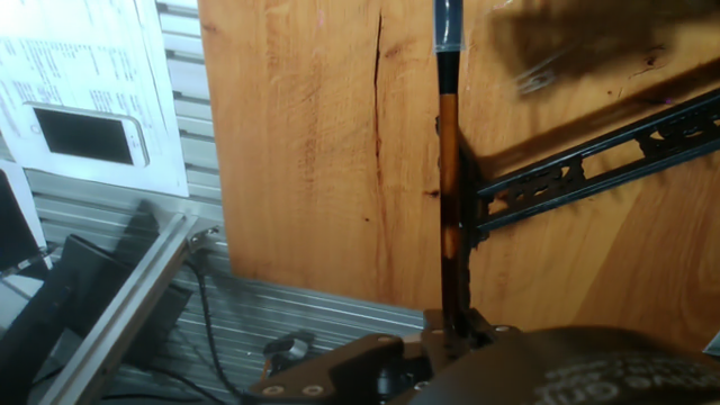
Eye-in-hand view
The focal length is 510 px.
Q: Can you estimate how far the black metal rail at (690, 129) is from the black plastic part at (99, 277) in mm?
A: 726 mm
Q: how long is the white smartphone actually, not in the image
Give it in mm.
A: 136 mm
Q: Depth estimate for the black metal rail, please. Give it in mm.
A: 357 mm
